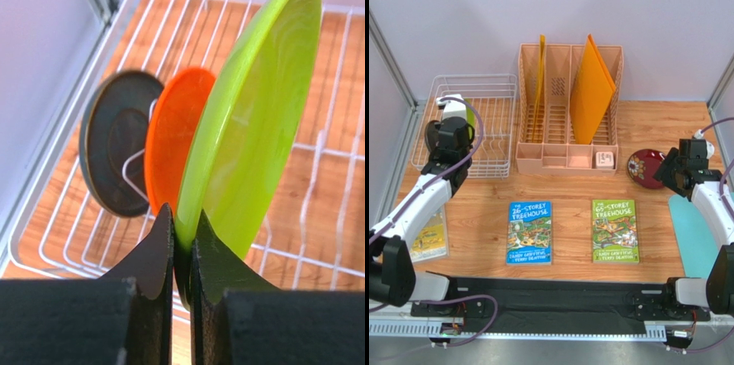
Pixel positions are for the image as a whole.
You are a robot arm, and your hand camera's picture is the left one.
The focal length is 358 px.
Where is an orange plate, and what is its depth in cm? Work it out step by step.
Pixel: (177, 138)
Opposite edges: (151, 206), (192, 66)
Size in the image = sqrt((192 - 151)^2 + (206 - 66)^2) = 146 px
True size: about 12.0 cm
Depth = focal length * true size / size in the image = 358 * 12.0 / 146 = 29.4 cm
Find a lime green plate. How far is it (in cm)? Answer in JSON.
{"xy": [251, 117], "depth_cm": 18.0}
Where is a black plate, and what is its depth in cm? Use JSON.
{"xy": [115, 142], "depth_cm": 32.4}
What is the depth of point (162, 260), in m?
0.088
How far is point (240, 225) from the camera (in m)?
0.203
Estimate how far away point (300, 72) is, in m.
0.194
